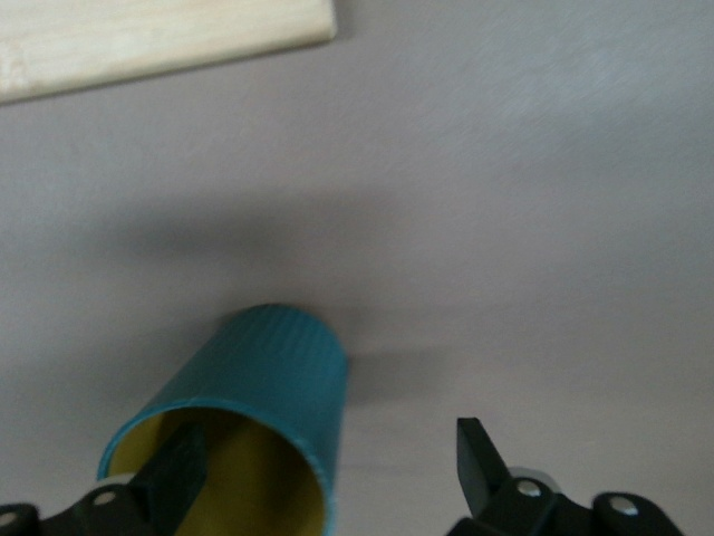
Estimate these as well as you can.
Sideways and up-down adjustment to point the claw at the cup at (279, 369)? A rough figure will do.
Shift 0.02 metres to the left and 0.02 metres up.
